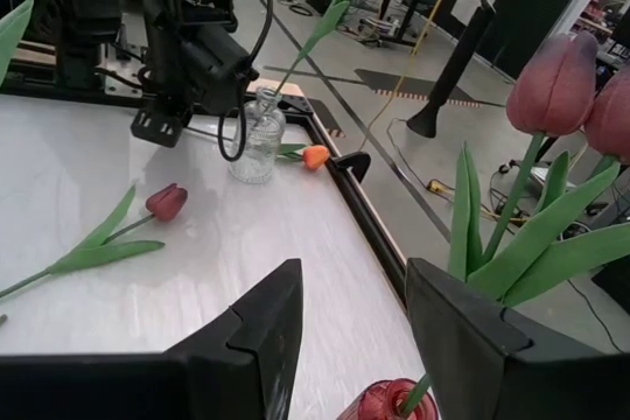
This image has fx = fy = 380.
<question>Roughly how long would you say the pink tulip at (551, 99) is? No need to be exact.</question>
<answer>roughly 4 cm</answer>
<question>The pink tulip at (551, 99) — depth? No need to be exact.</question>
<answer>roughly 16 cm</answer>
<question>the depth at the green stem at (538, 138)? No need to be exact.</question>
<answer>roughly 17 cm</answer>
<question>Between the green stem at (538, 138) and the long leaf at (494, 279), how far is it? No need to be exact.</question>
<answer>roughly 7 cm</answer>
